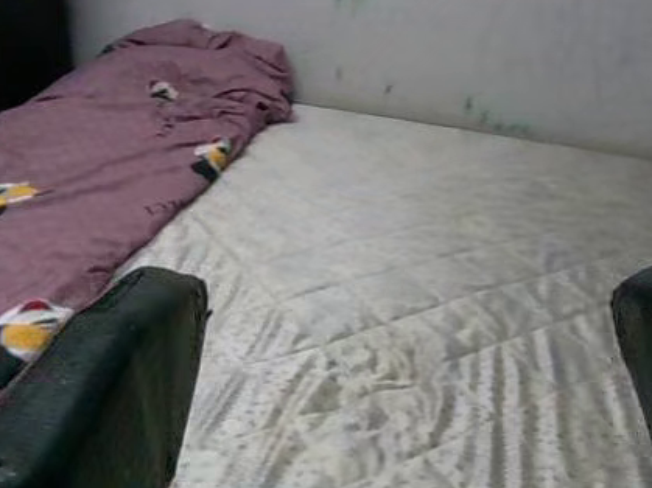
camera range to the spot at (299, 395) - 64.5 cm
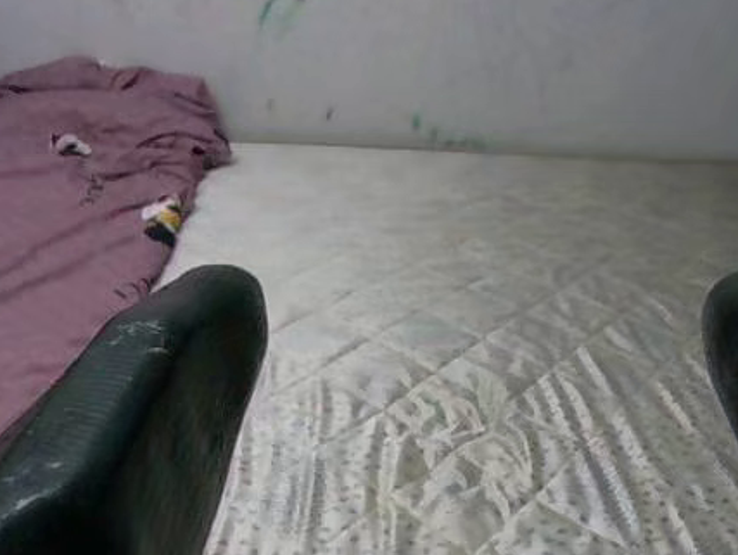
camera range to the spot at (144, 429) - 6.8 cm
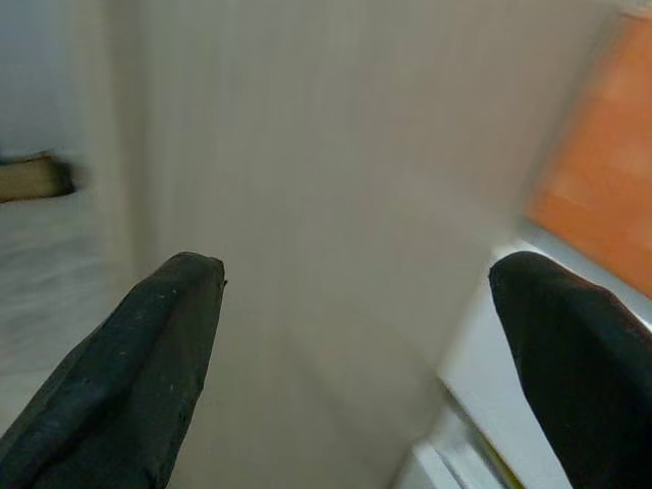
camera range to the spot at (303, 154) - 21.4 cm
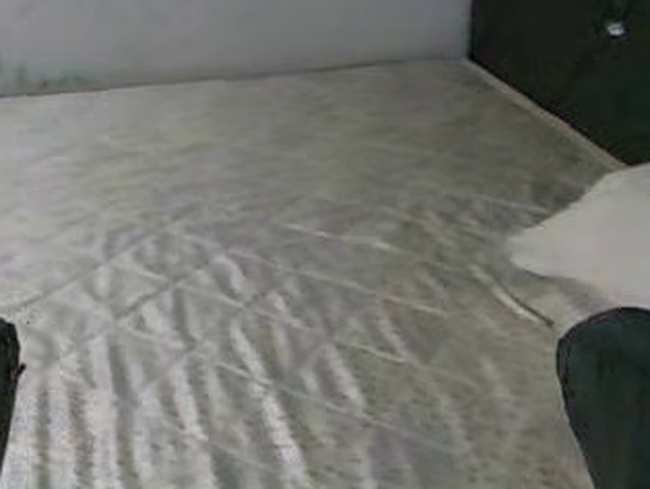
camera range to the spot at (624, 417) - 9.6 cm
